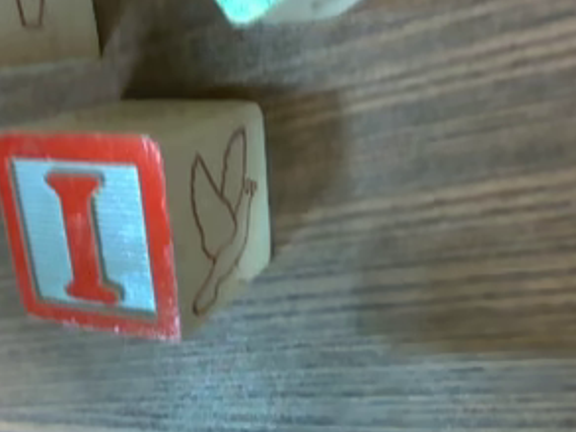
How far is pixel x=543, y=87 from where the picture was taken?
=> 3.5 in
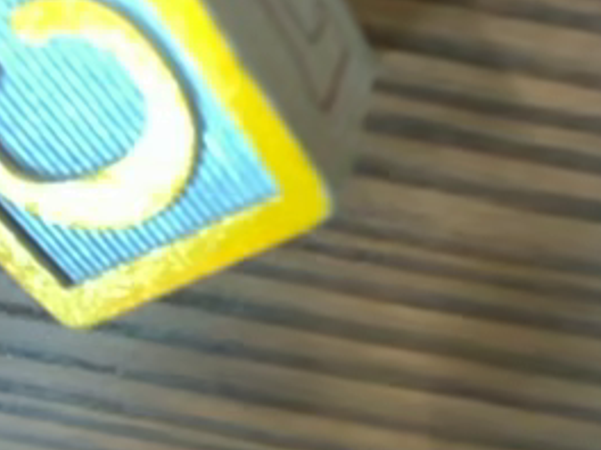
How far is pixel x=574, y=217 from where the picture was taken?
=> 3.3 in
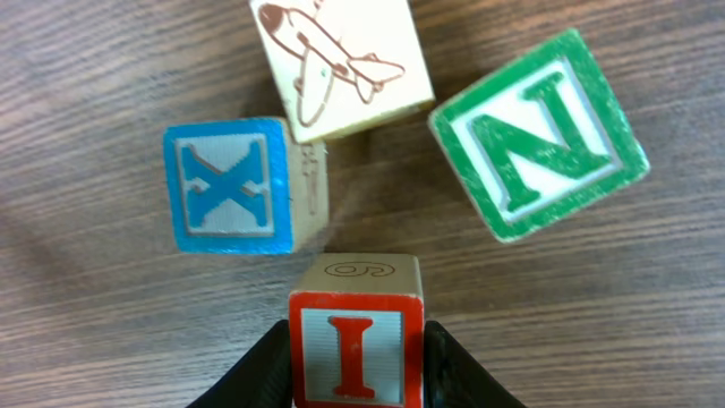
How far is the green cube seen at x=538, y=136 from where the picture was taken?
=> 2.7 in
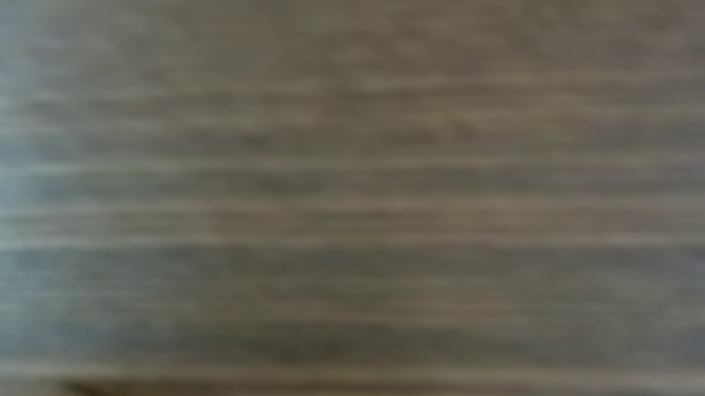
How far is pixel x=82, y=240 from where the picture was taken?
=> 3.9 in
